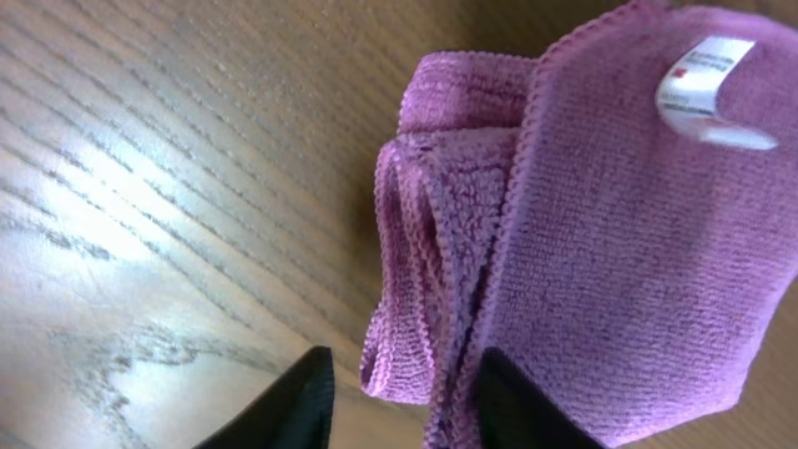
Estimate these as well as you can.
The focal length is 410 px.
How far would my fingertips travel in a straight line to get to the purple cloth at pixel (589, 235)? Round it. Roughly 0.06 metres
